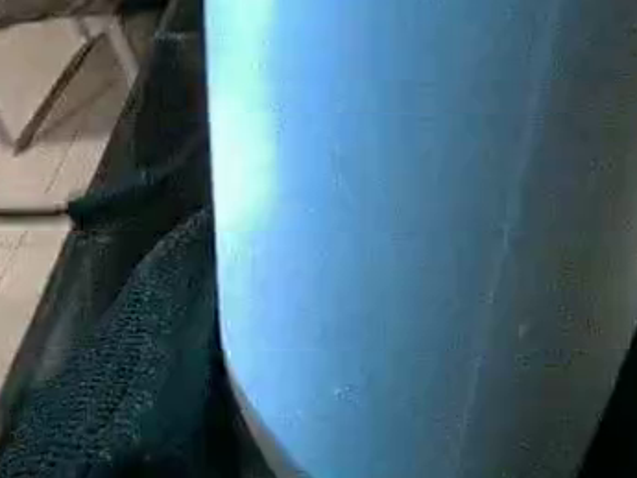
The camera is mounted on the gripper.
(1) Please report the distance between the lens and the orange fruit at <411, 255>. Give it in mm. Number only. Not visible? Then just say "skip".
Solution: skip
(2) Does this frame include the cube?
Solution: No.
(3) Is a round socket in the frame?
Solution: No.
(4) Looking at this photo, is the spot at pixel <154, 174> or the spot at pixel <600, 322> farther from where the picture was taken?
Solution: spot at pixel <154, 174>
